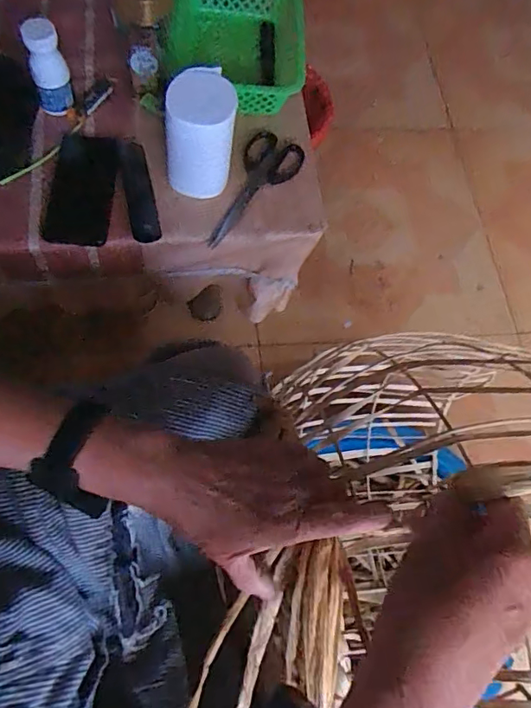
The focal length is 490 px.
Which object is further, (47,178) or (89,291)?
(89,291)

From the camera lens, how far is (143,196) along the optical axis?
61.0 centimetres

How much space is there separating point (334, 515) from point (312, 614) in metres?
0.077

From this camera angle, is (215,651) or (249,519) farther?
(215,651)

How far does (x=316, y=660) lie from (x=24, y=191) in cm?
59.4

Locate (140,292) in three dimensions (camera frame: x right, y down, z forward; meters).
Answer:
(-0.188, -0.092, 0.720)

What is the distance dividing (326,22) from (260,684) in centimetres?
160.9

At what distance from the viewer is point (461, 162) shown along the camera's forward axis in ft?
4.040

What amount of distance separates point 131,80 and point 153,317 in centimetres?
42.4

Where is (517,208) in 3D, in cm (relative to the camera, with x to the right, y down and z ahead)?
(60.2, -35.3, 122.1)

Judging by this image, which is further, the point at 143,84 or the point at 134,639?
the point at 143,84

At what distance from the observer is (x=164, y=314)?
0.960 meters

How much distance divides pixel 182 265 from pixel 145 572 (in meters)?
0.381

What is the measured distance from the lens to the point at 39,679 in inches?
15.47

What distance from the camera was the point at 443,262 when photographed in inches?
46.62

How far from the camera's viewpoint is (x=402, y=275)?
1.132 meters

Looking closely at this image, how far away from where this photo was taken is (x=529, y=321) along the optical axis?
1165mm

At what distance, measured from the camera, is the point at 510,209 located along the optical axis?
3.988 feet

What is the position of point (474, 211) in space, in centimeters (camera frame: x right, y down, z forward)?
(49.3, -34.1, 120.0)

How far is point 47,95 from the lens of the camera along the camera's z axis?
60.7 centimetres

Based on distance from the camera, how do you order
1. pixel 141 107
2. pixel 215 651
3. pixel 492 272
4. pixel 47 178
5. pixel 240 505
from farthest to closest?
pixel 492 272
pixel 141 107
pixel 47 178
pixel 215 651
pixel 240 505

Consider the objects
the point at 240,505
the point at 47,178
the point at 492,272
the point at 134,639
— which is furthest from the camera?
the point at 492,272

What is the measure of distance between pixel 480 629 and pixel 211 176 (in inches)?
20.55
